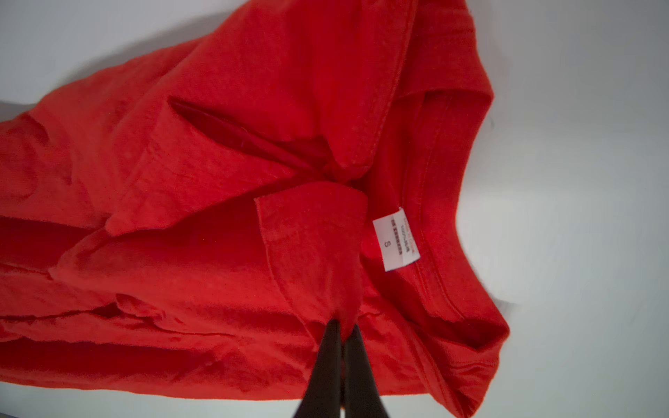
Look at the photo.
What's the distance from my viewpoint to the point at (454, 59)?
3.8 in
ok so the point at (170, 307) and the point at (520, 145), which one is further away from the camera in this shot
the point at (170, 307)
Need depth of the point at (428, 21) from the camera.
3.8 in
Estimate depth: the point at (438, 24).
3.7 in
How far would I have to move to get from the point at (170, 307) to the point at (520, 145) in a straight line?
8.6 in
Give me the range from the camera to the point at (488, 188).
4.9 in
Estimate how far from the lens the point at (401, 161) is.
4.6 in
